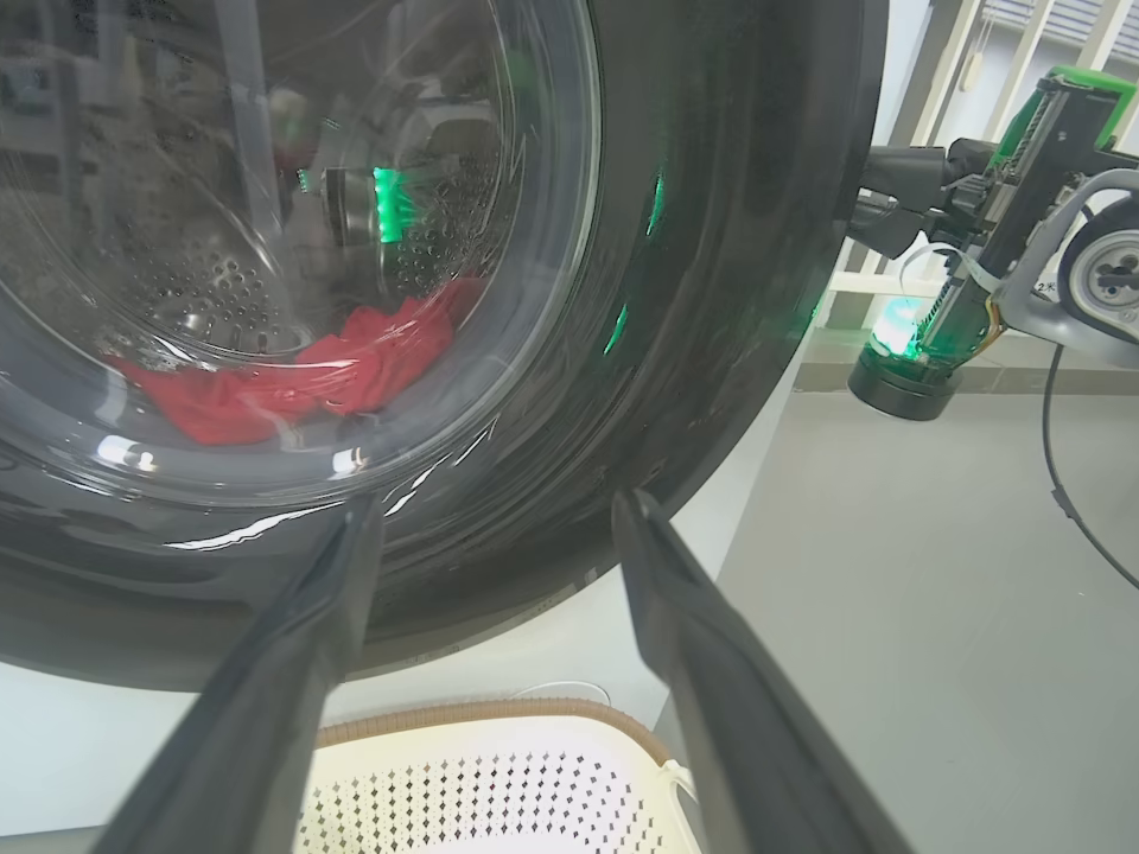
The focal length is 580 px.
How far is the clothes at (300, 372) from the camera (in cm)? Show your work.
True size ~ 16.7 cm
Edge pixels: (159, 405), (451, 339)
Apparent size = sqrt((451 - 159)**2 + (405 - 339)**2) = 299 px
Depth = focal length * true size / apparent size = 580 * 16.7 / 299 = 32.4 cm
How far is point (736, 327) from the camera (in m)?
0.256
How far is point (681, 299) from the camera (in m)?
0.253
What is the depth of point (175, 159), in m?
0.273
